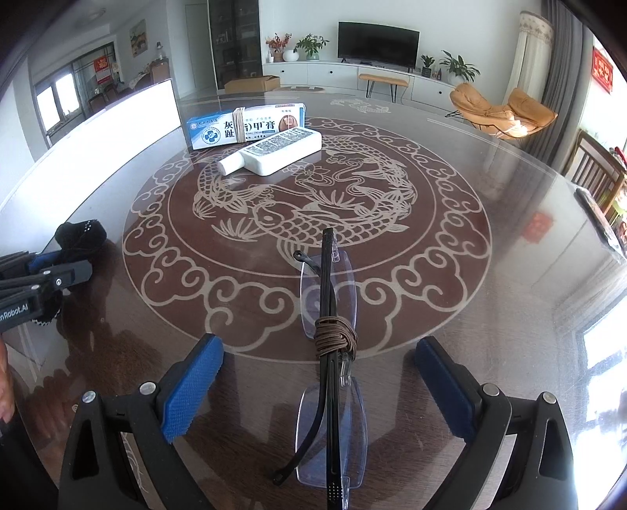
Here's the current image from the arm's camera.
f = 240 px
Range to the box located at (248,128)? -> 9.4 inches
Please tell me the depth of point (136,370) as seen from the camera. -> 4.0 inches
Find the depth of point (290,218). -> 6.7 inches
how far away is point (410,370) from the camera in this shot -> 4.3 inches
